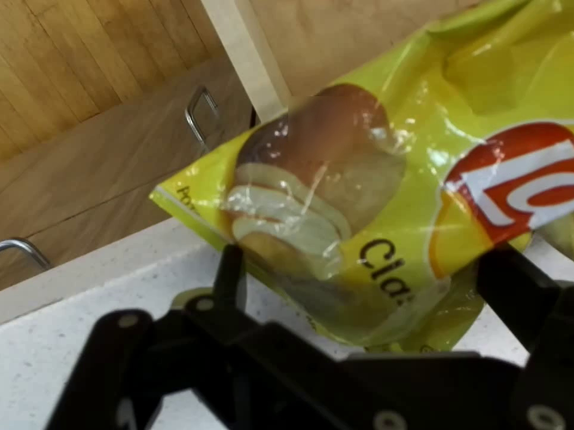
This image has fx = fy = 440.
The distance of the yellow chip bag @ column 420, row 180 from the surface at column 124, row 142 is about 51.4 cm.
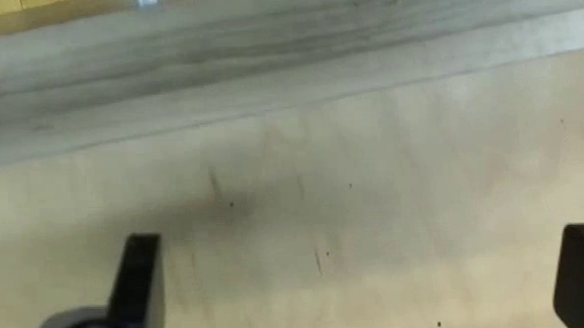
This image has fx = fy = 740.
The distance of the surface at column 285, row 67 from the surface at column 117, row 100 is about 3.9 cm.
